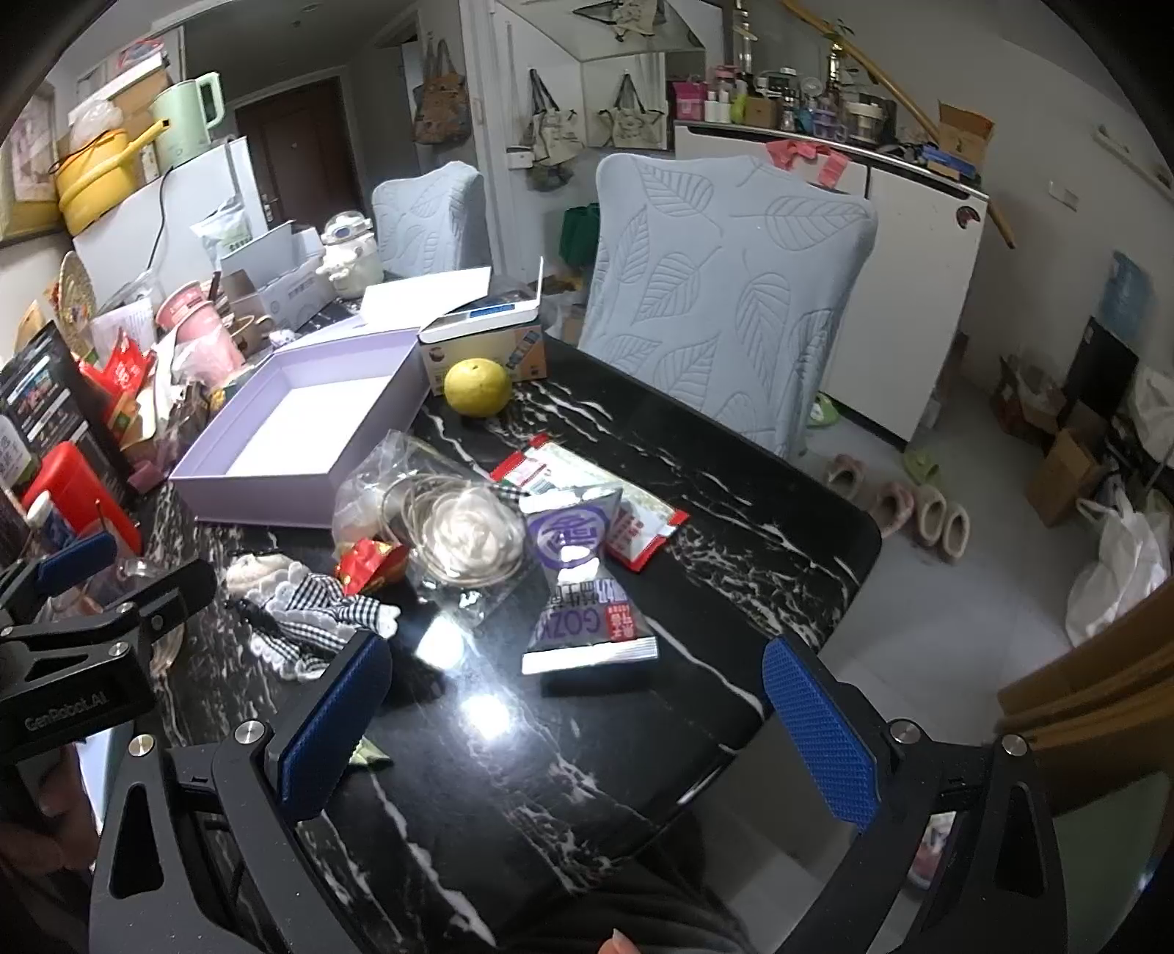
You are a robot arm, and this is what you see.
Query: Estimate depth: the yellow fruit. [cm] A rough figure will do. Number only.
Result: 36
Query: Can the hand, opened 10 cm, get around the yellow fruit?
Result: Yes.
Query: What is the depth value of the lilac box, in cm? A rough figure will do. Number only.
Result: 38
